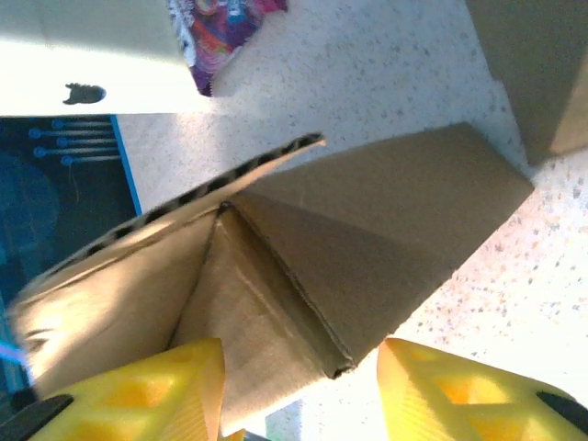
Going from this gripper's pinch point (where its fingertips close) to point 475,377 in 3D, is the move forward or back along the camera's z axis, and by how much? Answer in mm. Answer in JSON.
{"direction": "back", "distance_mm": 23}

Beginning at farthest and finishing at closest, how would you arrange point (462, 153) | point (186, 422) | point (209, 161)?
point (209, 161)
point (462, 153)
point (186, 422)

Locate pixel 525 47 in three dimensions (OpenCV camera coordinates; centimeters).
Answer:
(11.1, -8.6, 17.2)

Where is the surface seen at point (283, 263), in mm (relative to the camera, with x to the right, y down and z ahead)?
(-3, 9, 83)

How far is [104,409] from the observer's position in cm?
6.1

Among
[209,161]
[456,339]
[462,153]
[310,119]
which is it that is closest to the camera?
[462,153]

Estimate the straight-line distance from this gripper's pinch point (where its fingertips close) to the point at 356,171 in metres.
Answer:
0.061

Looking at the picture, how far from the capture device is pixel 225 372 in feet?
0.318

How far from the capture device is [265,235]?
0.278 ft

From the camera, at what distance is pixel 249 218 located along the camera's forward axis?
8.6cm

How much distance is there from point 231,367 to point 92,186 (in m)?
0.706

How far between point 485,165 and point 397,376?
0.429 feet

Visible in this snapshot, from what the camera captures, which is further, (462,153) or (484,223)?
(462,153)

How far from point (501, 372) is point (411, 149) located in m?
0.097

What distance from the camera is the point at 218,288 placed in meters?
0.089

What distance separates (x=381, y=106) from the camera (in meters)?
0.238

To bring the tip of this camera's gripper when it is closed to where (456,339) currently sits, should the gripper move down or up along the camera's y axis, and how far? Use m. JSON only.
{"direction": "down", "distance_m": 0.039}

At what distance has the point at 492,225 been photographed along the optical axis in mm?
138

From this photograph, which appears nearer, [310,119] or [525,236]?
[525,236]

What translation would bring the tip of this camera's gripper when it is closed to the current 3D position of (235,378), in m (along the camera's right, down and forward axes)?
(-0.017, 0.007, 0.002)

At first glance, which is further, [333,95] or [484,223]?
[333,95]

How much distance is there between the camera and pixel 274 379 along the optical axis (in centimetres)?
8.9

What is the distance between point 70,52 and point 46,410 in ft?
1.137

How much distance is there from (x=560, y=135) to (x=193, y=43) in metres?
0.310

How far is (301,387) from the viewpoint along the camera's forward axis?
8.6 cm

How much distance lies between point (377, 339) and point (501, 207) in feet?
0.337

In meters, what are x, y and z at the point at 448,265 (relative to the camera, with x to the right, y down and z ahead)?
(0.047, 0.013, 0.110)
